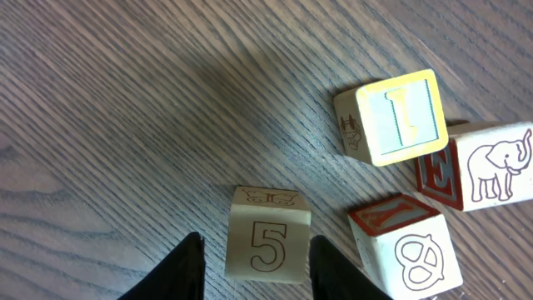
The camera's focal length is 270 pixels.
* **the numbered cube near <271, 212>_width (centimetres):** 2.8
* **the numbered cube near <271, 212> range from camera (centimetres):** 9.5
